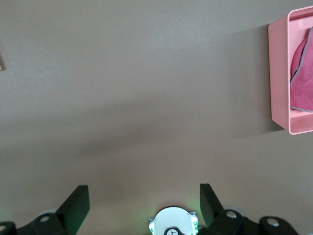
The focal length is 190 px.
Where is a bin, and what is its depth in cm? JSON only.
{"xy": [279, 73], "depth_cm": 52.7}
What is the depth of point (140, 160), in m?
0.659
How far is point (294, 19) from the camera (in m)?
0.534
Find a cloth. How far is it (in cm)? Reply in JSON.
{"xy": [303, 79], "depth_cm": 56.4}
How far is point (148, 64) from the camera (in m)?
0.574
